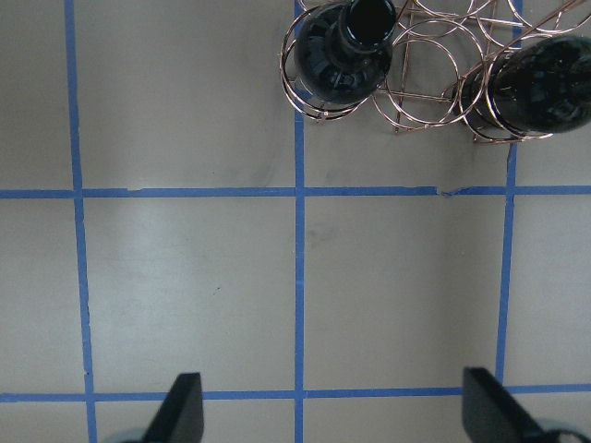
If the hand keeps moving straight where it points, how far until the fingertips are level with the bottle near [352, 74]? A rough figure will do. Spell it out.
fifteen centimetres
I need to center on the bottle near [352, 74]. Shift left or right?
right
